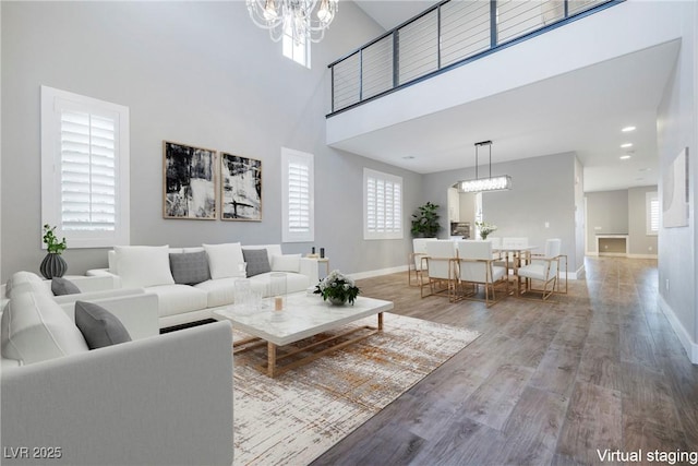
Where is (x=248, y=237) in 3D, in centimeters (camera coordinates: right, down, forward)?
(-160, 7, 484)

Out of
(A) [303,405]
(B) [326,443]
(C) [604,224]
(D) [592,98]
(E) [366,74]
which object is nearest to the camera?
(B) [326,443]

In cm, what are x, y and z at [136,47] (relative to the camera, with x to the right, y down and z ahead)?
(-262, -229, 376)

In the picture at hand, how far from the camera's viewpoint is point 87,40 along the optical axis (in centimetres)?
340

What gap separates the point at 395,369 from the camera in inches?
91.5

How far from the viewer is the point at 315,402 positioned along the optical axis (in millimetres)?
1890

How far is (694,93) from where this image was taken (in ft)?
7.93

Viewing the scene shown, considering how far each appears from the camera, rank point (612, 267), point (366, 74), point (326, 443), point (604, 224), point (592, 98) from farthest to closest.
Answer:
point (604, 224), point (612, 267), point (366, 74), point (592, 98), point (326, 443)

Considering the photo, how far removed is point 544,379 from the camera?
217 centimetres

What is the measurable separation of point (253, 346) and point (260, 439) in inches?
51.0

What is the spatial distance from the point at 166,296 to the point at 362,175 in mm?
4890

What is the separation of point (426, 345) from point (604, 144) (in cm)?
623

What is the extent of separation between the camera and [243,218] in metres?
4.75

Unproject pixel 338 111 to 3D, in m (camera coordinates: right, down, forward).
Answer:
(-0.20, -2.33, 5.87)

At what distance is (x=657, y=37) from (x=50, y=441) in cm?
483

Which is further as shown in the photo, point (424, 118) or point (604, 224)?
point (604, 224)

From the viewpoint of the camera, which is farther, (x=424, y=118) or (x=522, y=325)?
(x=424, y=118)

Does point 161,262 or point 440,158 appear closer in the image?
point 161,262

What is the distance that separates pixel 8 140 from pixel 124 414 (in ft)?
11.8

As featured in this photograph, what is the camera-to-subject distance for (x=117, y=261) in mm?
3205

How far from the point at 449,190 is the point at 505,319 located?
215 inches

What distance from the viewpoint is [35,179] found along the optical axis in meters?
3.06

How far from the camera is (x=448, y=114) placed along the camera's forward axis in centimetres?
448
